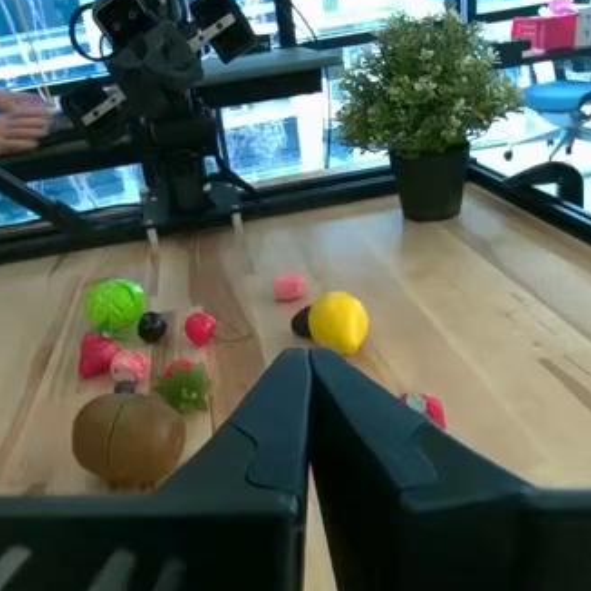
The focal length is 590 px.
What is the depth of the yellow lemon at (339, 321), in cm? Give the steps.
Actual span ≈ 4.1 cm
Endpoints: (313, 308), (364, 334)
Apparent span = √((364 − 313)² + (334 − 308)²) = 57 px
Depth = focal length × actual span ÷ apparent span = 590 × 4.1 ÷ 57 = 42.4 cm
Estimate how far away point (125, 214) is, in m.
0.77
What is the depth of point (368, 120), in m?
0.61
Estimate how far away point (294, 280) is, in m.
0.53
